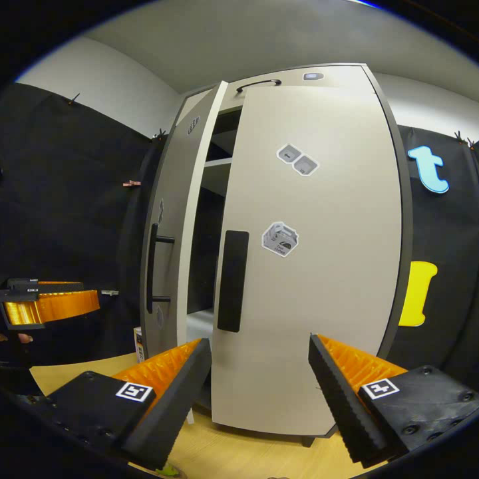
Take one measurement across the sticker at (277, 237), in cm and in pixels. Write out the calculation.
Actual size ≈ 3.7 cm
Opposite edges: (266, 230), (293, 248)
Size in the image = √((293 − 266)² + (248 − 230)²) = 32 px
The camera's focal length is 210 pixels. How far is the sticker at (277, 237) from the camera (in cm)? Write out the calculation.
Depth = focal length × actual size / size in the image = 210 × 3.7 / 32 = 24.3 cm
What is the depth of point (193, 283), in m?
0.60
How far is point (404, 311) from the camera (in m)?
0.66
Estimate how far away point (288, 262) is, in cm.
22.5
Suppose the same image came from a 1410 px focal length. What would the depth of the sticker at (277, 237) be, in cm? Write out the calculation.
Depth = focal length × actual size / size in the image = 1410 × 3.7 / 32 = 163.0 cm
